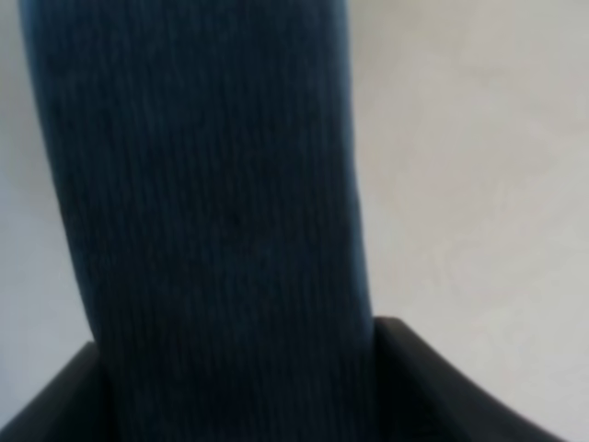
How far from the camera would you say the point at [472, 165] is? 27.9 cm
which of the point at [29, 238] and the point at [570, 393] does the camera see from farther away the point at [570, 393]
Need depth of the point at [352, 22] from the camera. 26.5 cm
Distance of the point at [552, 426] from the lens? 29.5 cm
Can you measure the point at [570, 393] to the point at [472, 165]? 13.0 cm
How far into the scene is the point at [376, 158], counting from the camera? 27.2 cm
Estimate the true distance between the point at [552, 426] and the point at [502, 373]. 4.1 cm
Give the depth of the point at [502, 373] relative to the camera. 28.9 cm
